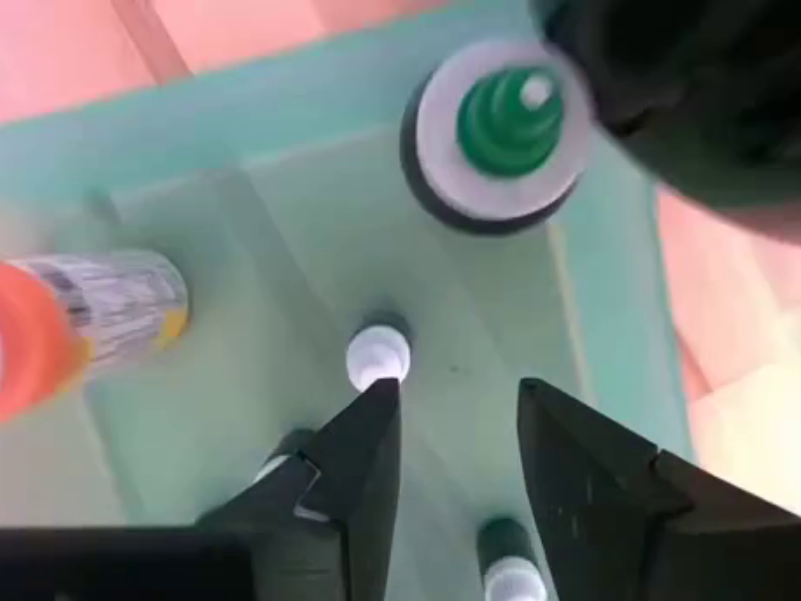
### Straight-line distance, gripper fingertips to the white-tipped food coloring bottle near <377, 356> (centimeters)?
3.5 centimeters.

